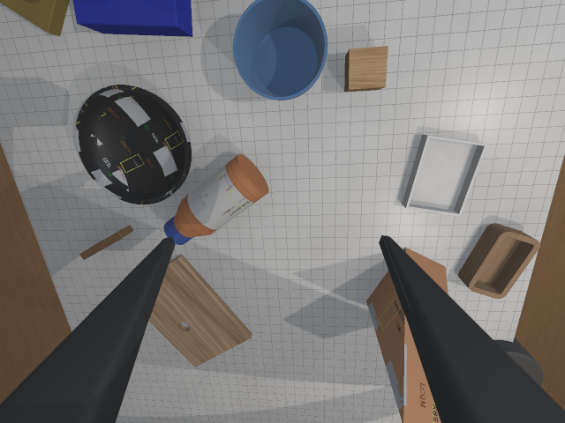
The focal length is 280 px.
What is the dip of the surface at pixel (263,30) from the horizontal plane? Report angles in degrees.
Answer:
85
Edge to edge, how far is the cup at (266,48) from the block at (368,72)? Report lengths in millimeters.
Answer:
20
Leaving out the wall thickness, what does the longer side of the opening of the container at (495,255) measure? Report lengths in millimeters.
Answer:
61
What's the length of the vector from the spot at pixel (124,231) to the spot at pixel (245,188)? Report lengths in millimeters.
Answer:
166
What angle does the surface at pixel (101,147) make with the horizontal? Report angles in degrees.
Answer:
42
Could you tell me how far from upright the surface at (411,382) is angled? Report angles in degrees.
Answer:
30
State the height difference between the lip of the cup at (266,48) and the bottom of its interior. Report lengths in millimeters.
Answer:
57
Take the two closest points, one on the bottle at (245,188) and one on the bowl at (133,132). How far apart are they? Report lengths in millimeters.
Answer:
9
